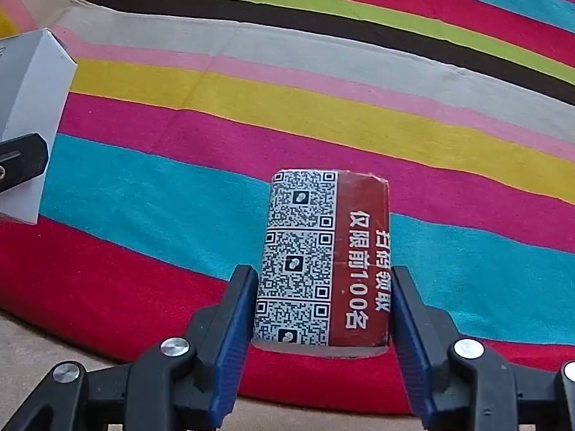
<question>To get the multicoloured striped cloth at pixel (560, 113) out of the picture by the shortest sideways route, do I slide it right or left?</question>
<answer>Right.</answer>
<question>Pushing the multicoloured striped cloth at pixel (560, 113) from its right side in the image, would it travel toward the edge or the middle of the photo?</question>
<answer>The middle.</answer>
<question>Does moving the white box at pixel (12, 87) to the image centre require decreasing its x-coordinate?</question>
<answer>No.</answer>
